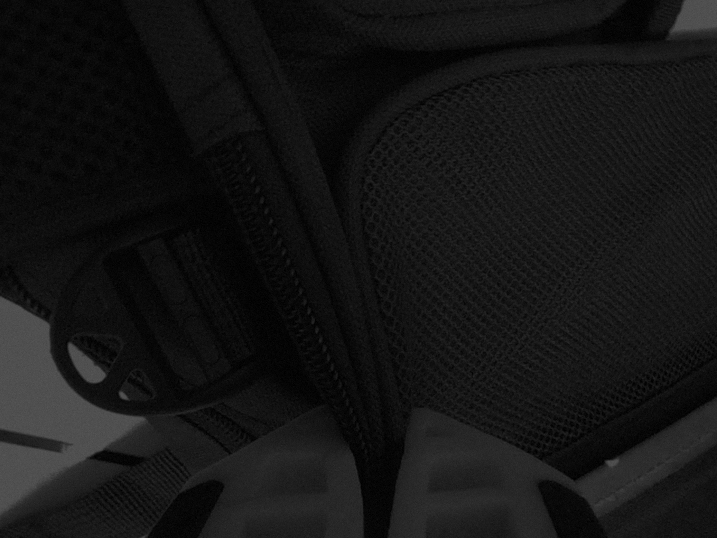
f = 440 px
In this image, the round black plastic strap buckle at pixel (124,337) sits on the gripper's left.
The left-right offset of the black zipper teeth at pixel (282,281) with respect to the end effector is 0.014 meters left.
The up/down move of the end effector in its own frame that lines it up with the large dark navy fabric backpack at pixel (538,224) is 0.029 meters up.
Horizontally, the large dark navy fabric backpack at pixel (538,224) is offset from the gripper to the right.
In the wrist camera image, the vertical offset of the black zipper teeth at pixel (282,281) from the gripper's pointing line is 0.037 meters up.
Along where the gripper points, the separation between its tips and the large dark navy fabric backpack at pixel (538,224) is 0.049 meters.
